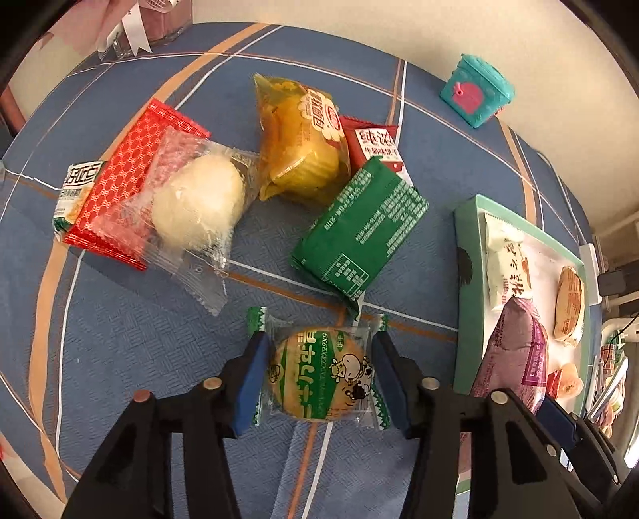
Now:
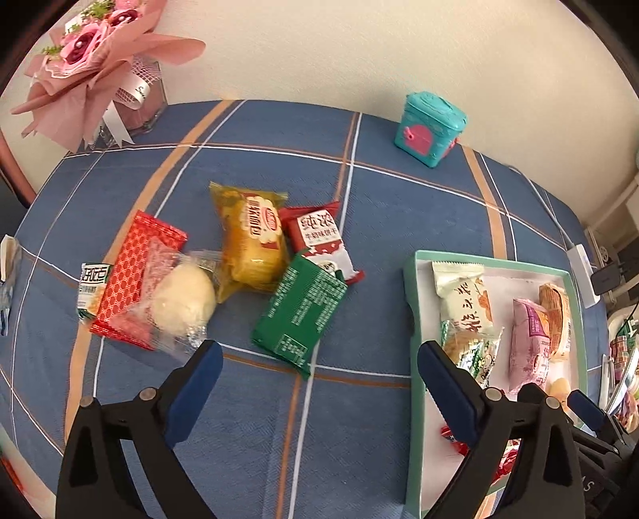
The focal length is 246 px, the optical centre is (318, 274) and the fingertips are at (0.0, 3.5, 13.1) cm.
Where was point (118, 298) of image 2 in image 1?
[109, 197]
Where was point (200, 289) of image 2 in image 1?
[230, 183]
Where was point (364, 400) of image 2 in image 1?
[412, 354]
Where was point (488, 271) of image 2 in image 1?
[526, 239]
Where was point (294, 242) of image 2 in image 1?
[353, 153]
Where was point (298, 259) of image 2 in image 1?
[374, 162]
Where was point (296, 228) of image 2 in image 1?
[355, 139]
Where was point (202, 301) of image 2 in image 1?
[232, 199]
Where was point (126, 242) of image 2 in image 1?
[132, 131]
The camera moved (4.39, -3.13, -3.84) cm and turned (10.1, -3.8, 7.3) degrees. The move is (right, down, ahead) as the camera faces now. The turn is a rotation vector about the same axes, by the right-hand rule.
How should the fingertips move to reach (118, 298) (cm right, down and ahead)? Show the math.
In image 1: (109, 197)
Lens distortion: too large to triangulate
Depth ≈ 15.6 cm
Right of the camera ≈ -16.9 cm
Down from the camera ≈ 2.0 cm
Offset = (right, down, depth) − fingertips = (-16.9, 2.0, 15.6) − (0.0, 3.5, 13.1) = (-16.9, -1.5, 2.5) cm
Between the fingers? no
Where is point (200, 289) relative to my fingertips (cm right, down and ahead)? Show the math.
In image 1: (230, 183)
Lens distortion: too large to triangulate
Depth ≈ 16.3 cm
Right of the camera ≈ -8.5 cm
Down from the camera ≈ 1.1 cm
Offset = (right, down, depth) − fingertips = (-8.5, 1.1, 16.3) − (0.0, 3.5, 13.1) = (-8.5, -2.4, 3.2) cm
Between the fingers? no
